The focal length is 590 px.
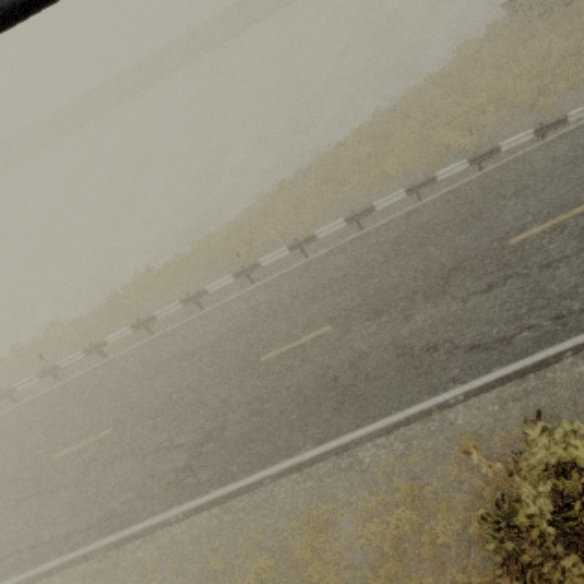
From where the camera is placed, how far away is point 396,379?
45.1 feet

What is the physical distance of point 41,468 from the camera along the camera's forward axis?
727 inches

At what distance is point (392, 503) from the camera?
38.8 ft

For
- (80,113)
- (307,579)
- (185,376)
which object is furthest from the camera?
(80,113)

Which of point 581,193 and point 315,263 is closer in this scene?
point 581,193

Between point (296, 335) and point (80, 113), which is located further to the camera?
point (80, 113)

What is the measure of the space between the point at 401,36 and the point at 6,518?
2610cm

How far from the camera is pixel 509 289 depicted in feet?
45.3

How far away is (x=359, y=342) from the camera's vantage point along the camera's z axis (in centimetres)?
1515

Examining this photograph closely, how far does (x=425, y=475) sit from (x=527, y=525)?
448 cm

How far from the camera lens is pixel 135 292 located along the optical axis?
23872mm

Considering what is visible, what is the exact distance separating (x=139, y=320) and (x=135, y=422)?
3775 mm

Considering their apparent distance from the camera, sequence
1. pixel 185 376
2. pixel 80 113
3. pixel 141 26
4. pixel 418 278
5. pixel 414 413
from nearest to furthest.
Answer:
pixel 414 413, pixel 418 278, pixel 185 376, pixel 80 113, pixel 141 26

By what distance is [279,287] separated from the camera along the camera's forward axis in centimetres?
1876

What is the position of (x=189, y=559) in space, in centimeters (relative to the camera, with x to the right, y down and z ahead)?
(-232, 621, 1357)

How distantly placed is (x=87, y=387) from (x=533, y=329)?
47.9ft

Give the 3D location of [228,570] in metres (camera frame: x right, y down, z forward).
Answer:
(-1.36, 6.15, 12.81)

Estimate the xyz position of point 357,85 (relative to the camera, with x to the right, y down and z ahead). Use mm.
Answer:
(3162, -9433, 27829)

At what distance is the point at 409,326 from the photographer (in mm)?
14643

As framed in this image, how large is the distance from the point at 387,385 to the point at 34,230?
30.0 metres

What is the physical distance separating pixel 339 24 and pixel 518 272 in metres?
25.7

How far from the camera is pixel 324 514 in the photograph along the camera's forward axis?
12.0 m

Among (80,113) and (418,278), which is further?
(80,113)
